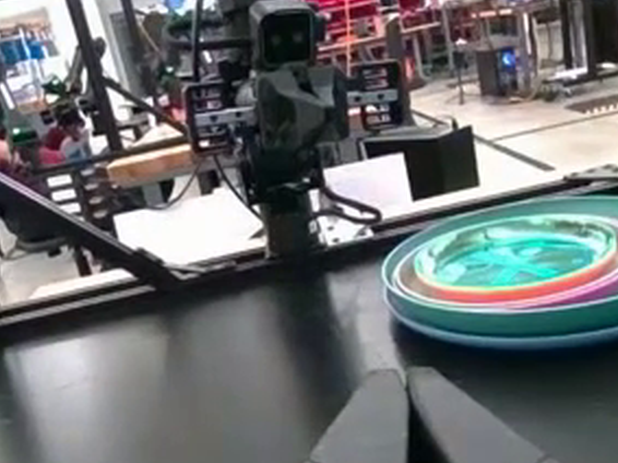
| distance from camera to point 588,55 | 511.0 centimeters |
| distance from camera to point 601,230 | 59.1 centimeters |
| distance from camera to point 496,147 | 406.0 centimeters |
